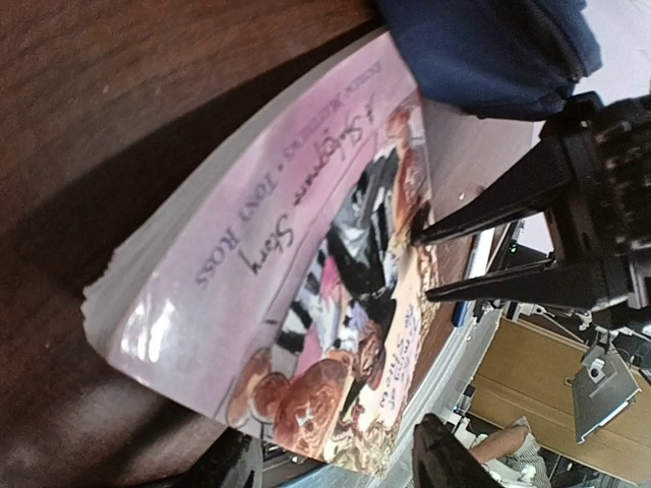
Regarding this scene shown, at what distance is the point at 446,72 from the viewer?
0.330ft

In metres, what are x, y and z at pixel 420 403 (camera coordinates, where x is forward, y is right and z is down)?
(0.357, 0.099, 0.169)

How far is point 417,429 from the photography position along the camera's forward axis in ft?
0.30

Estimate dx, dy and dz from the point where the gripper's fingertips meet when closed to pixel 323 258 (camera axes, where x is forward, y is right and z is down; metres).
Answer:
(0.002, -0.004, -0.052)

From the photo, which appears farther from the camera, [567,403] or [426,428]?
[567,403]

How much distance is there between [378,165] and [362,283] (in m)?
0.04

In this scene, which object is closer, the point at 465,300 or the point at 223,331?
the point at 223,331

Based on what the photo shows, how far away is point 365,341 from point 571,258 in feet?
0.36

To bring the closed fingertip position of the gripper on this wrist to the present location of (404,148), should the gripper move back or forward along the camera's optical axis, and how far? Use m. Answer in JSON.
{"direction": "forward", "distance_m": 0.035}

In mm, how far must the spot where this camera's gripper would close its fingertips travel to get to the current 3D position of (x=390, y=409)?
92

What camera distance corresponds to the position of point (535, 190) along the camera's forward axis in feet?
0.39

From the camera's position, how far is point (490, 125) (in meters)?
0.24

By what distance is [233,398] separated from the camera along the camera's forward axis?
6.7 cm

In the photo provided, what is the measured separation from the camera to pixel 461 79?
101mm

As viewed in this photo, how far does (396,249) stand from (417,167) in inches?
1.47

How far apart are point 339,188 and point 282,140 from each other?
2.9cm

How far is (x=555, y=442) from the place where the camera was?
198.5 centimetres

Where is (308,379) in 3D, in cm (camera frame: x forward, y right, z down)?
(9.3, -0.7, 3.6)

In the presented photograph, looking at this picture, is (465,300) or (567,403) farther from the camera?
(567,403)

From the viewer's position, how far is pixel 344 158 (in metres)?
0.10

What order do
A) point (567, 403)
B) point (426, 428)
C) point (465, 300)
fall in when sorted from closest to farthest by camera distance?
point (426, 428), point (465, 300), point (567, 403)

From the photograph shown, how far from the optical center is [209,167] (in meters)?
0.06

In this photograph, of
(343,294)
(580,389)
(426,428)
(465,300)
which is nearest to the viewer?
(426,428)

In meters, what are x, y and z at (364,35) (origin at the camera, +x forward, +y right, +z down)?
(0.098, 0.010, -0.073)

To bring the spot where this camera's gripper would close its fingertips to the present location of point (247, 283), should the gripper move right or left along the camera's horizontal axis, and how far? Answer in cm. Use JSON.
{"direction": "left", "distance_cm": 1.9}

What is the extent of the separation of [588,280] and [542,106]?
0.07m

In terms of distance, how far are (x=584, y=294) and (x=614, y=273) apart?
0.01 m
